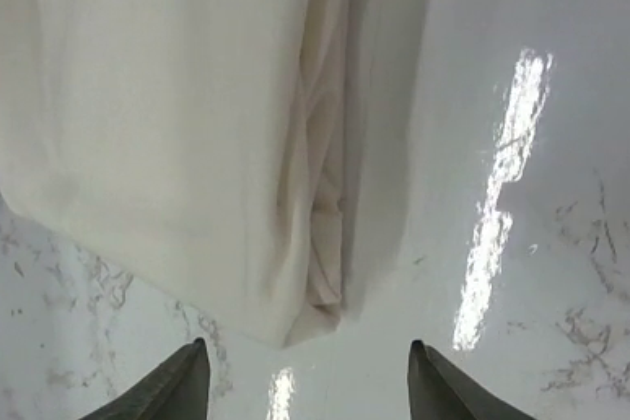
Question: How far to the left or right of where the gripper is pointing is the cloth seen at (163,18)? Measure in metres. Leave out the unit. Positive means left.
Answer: +0.043

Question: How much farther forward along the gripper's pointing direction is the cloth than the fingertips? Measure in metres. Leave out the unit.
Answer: 0.101

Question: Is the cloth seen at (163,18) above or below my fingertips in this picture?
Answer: above

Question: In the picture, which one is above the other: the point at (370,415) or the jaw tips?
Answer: the jaw tips

